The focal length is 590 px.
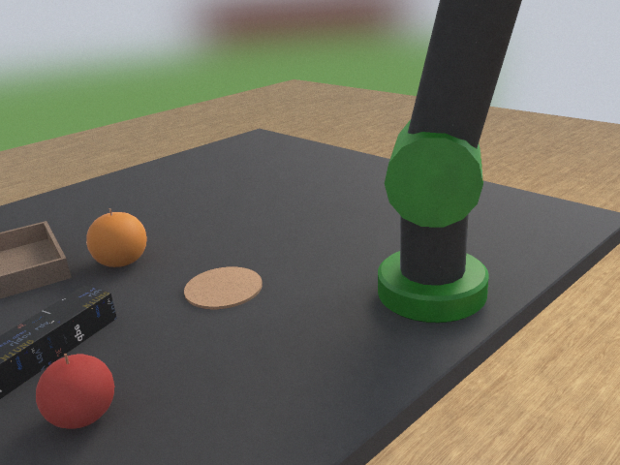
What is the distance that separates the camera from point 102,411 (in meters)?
0.536

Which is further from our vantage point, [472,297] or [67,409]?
[472,297]

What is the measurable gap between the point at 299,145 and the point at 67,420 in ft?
2.909

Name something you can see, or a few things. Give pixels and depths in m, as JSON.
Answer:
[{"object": "coaster", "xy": [223, 288], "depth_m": 0.754}]

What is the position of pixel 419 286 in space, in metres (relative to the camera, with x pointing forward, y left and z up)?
(0.667, -0.124, -0.061)

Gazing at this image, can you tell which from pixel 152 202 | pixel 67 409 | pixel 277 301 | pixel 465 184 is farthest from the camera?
pixel 152 202

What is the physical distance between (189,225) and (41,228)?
22.6 cm

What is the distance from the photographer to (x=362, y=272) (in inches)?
30.51

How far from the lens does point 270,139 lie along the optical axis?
1364mm

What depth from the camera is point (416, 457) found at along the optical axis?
1.680 meters

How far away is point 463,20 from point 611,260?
2.415 metres

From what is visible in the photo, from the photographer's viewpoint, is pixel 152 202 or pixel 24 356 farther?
pixel 152 202

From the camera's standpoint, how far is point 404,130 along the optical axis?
666 mm

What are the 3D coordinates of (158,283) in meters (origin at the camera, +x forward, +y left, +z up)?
(0.785, 0.201, -0.067)

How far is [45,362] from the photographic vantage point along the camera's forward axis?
63.0cm

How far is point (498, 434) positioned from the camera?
173.8cm

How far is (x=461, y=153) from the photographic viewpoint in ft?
1.902

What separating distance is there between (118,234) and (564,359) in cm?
172.4
